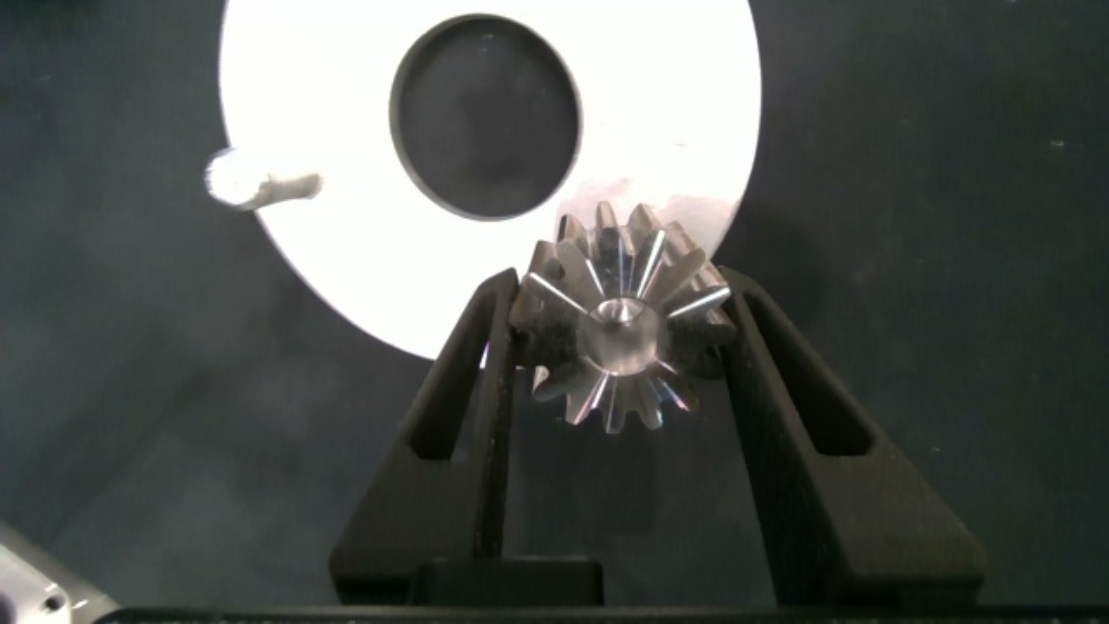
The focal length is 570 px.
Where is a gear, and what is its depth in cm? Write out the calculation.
Position in the image: (617, 318)
Endpoints: (529, 274), (705, 364)
Size in pixels = √((705 − 529)² + (364 − 274)²) = 198 px
Physical size ≈ 3.7 cm
Distance from the camera = focal length × physical size ÷ size in pixels = 570 × 3.7 ÷ 198 = 10.7 cm
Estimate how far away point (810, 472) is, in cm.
7.4
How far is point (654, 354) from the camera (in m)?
0.104
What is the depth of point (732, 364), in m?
0.105
